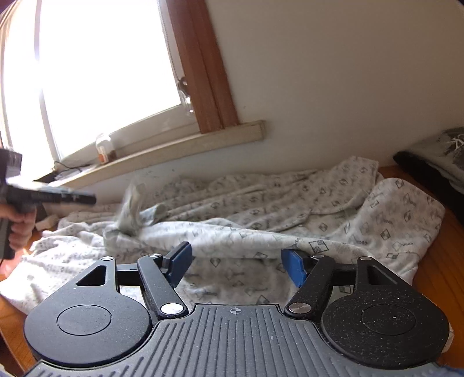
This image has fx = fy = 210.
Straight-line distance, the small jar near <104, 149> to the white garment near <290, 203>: 47.8cm.
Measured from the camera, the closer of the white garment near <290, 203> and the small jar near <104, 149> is the white garment.
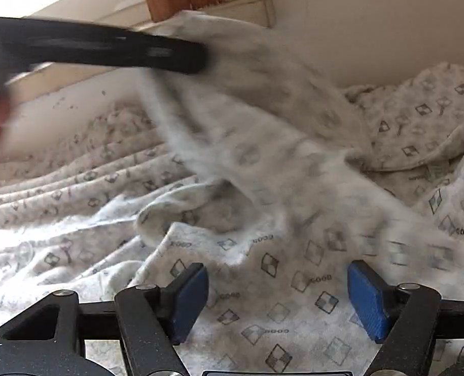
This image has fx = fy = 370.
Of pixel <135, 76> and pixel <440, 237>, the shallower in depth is pixel <440, 237>.
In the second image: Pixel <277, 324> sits 14.7cm from the camera.
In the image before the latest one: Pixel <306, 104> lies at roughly 32.3cm from the camera.
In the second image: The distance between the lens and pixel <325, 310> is 14.7cm.
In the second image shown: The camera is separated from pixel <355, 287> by 11.3cm.
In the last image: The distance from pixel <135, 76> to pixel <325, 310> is 30.2cm.
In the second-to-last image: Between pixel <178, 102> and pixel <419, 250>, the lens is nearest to pixel <419, 250>.
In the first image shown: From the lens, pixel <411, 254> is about 12.4cm away.
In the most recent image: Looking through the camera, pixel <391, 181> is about 20.8cm away.
